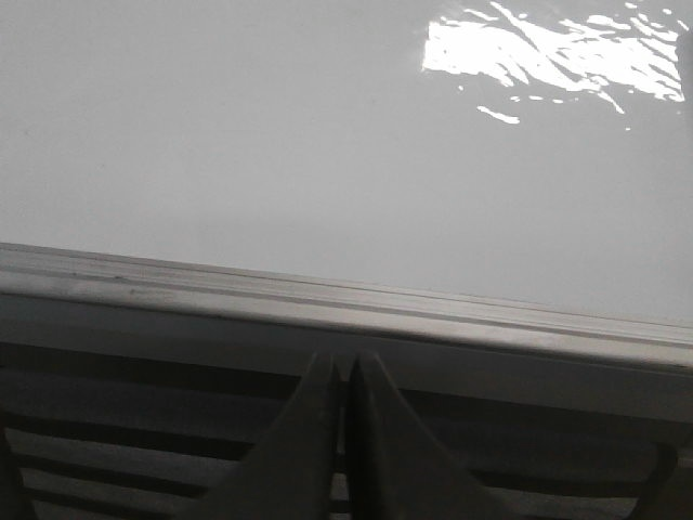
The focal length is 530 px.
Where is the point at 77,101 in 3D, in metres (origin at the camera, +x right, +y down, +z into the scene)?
(-0.111, -0.056, 0.221)

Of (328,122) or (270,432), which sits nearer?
(270,432)

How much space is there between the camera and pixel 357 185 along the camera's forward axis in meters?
0.216

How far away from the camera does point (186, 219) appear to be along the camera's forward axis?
215mm

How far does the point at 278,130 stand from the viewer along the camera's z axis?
21.9cm

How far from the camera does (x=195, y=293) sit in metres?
0.199

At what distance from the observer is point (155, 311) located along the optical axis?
0.645ft

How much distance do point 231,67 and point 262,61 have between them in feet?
0.044

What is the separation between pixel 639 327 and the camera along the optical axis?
0.208 m

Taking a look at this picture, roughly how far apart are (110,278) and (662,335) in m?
0.210

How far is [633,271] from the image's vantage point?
21.2 cm

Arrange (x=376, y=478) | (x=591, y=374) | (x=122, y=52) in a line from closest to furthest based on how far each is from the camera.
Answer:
(x=376, y=478) → (x=591, y=374) → (x=122, y=52)

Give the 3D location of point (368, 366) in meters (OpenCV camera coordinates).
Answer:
(0.004, 0.025, 0.104)

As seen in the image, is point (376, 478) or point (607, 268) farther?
point (607, 268)

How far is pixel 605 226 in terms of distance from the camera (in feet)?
0.701

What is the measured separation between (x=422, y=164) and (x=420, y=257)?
1.50 inches
